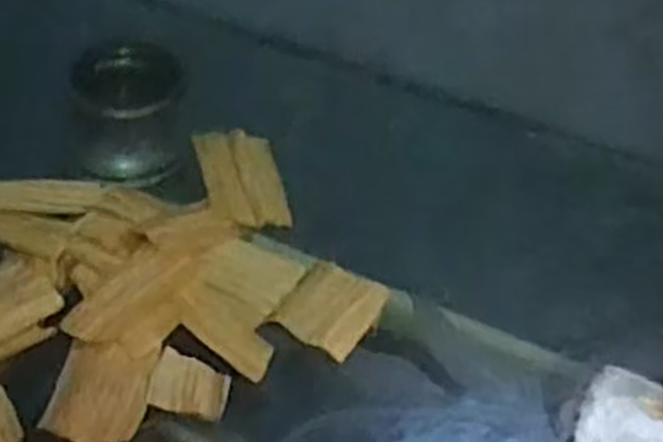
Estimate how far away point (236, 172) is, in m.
0.512
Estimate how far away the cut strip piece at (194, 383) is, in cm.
41.9
